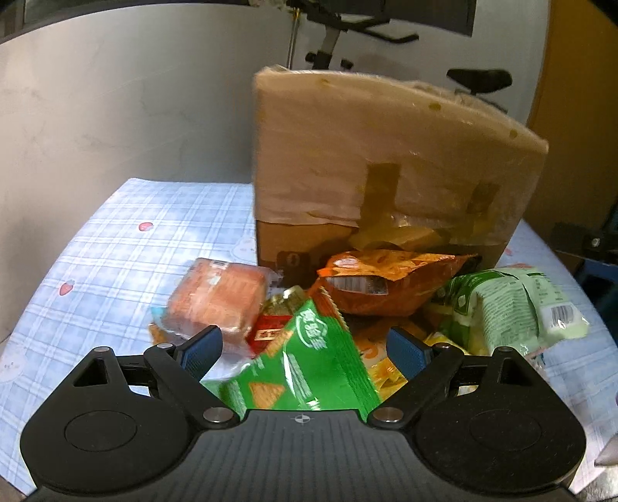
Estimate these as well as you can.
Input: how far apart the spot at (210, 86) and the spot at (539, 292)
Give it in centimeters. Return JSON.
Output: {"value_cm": 130.1}
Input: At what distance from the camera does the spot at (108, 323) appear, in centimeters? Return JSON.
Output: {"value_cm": 26.8}
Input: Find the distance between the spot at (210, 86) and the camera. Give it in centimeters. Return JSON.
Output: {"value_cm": 103.6}
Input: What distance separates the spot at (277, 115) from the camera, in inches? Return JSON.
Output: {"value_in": 8.1}
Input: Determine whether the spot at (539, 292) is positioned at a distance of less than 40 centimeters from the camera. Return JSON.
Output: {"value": true}
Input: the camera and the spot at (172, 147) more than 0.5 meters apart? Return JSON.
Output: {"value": true}
